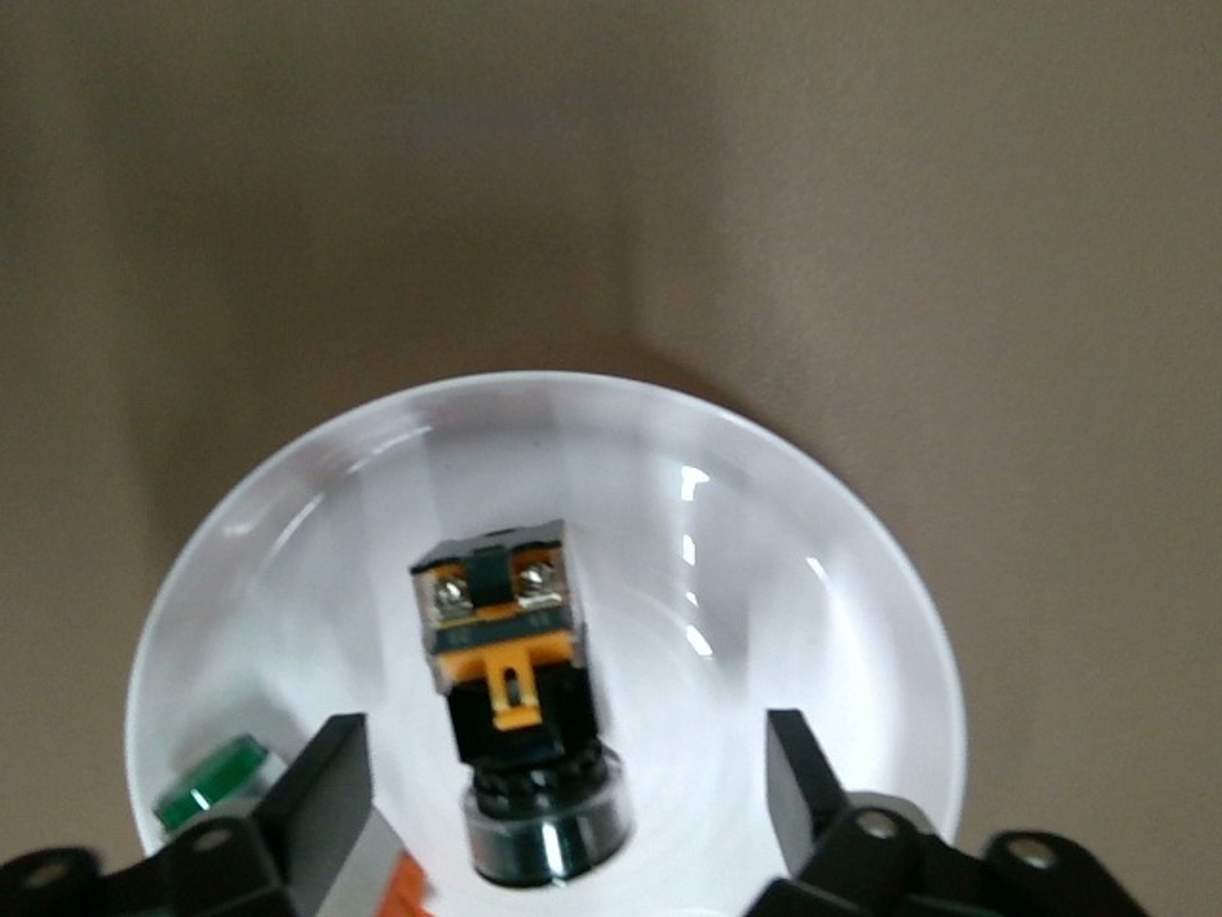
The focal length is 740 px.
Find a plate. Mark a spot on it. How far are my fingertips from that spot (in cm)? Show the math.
Where the fingertips would meet: at (566, 730), depth ≈ 16.4 cm
Plate: at (745, 587), depth ≈ 17.0 cm
Ahead = object depth - fingertip depth = 17.0 - 16.4 = 0.6 cm
Right of the fingertips ≈ 4.1 cm
Down from the fingertips ≈ -3.1 cm
Total distance = √(ahead² + right² + down²) = √(0.6² + 4.1² + (-3.1)²) = 5.2 cm
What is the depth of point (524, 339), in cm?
16.1
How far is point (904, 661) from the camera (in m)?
0.169
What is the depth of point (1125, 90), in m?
0.153
